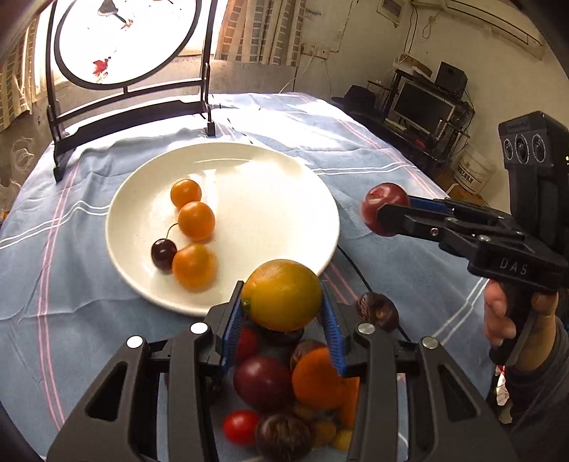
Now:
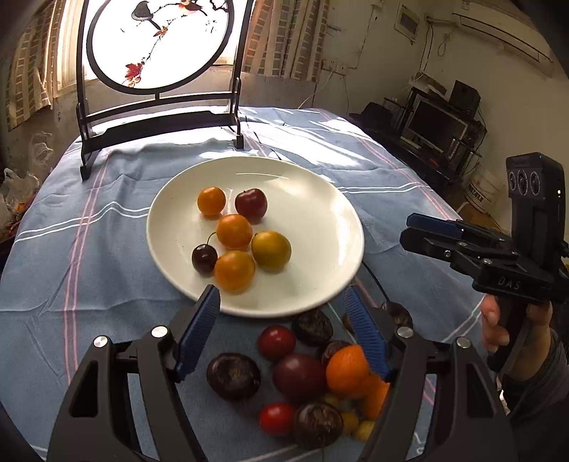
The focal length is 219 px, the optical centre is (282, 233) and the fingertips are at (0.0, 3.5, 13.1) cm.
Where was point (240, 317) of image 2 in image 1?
[199, 317]
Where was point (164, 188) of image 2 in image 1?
[126, 181]
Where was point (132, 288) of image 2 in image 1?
[94, 289]
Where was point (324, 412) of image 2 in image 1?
[289, 424]
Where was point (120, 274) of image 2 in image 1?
[83, 275]
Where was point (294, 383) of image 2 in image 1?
[257, 390]
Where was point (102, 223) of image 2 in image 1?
[69, 224]
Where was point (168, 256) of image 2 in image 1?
[128, 253]
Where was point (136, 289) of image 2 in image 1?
[98, 289]
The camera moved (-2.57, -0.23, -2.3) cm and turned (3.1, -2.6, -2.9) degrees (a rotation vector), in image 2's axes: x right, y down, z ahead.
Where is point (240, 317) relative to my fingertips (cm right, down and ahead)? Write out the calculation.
Same point in image 1: (199, 317)
Lens distortion: too large to triangulate
Depth ≈ 18.9 cm
Right of the camera ≈ -3.9 cm
Down from the camera ≈ 7.8 cm
From the fingertips = (right, down, depth) - fingertips = (-3.9, 7.8, 18.9) - (0.0, 3.5, 13.1) = (-3.9, 4.3, 5.8) cm
Between the fingers? no
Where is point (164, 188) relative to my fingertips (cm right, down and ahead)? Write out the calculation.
Same point in image 1: (126, 181)
Lens distortion: too large to triangulate
Depth ≈ 24.5 cm
Right of the camera ≈ -14.8 cm
Down from the camera ≈ -5.7 cm
From the fingertips = (right, down, depth) - fingertips = (-14.8, -5.7, 24.5) - (0.0, 3.5, 13.1) = (-14.8, -9.2, 11.4) cm
Between the fingers? no
